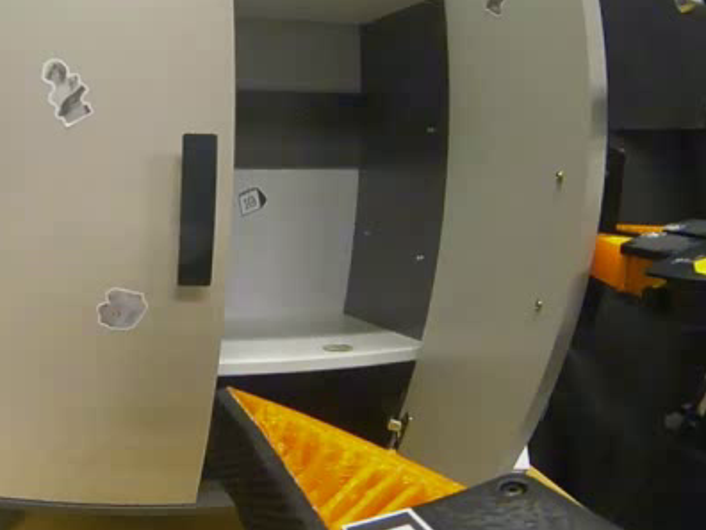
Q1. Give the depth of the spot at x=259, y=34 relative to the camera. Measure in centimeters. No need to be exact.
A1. 76 cm

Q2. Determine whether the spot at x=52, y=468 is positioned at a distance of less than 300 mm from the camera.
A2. nope

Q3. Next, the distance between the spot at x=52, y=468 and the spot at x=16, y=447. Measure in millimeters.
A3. 53 mm

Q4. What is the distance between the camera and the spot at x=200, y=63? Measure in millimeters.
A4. 470 mm

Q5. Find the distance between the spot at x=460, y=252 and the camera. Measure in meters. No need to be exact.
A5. 0.60 m

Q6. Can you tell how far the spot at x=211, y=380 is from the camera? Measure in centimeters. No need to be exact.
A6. 58 cm

